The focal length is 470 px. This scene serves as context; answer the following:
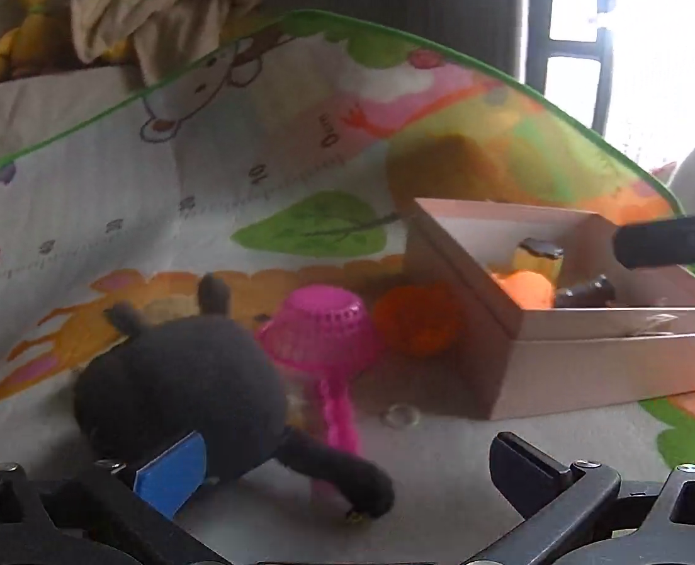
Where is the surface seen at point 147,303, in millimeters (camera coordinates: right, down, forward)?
(-147, 14, 326)

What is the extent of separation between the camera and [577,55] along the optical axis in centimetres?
253.4

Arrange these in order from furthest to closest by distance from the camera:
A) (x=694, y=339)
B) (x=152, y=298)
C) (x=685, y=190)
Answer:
(x=685, y=190), (x=152, y=298), (x=694, y=339)

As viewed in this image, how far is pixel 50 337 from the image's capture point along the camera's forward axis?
0.930 ft

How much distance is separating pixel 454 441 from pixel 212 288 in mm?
141

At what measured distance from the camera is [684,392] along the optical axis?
268 millimetres

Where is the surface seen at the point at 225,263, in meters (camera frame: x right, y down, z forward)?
(-0.108, -0.018, 0.408)

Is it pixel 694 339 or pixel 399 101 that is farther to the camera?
pixel 399 101

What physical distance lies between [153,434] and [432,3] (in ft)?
3.524

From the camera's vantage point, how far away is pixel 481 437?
0.754ft

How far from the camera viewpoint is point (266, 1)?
97.2 cm

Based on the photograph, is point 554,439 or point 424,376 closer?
point 554,439

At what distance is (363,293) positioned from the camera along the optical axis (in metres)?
0.374

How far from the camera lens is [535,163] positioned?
0.481 metres

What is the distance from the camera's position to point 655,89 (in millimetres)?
2124

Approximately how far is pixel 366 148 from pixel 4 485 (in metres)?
0.514

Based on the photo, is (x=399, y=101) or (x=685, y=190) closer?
(x=399, y=101)

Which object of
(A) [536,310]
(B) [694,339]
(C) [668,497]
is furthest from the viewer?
(B) [694,339]

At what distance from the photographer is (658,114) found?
2147mm

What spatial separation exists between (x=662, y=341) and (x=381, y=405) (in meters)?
0.176

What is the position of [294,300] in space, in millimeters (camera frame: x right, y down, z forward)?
(-33, 11, 290)

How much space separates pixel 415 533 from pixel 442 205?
277 millimetres

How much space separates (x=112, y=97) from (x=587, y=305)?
0.965 m
